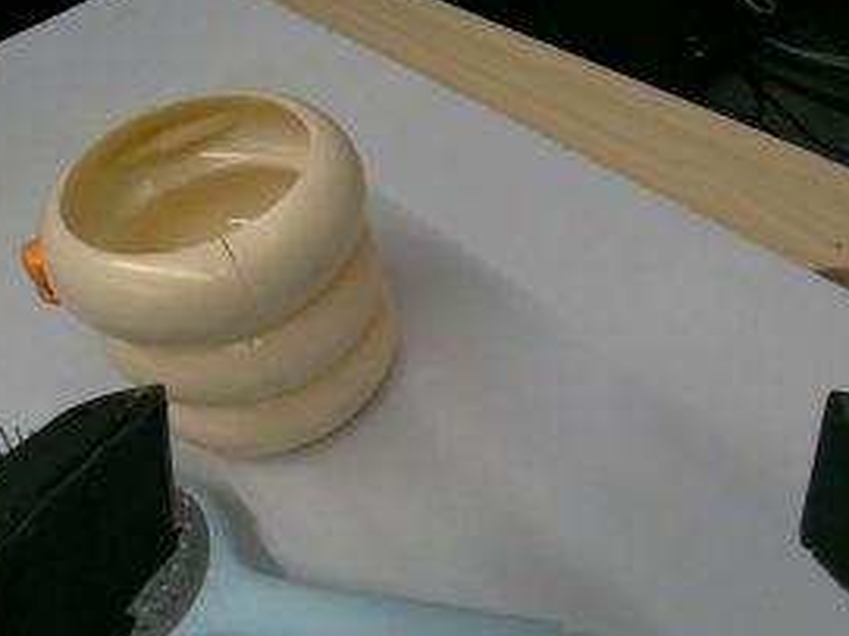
The cream holder less wide than 6 cm?

nope

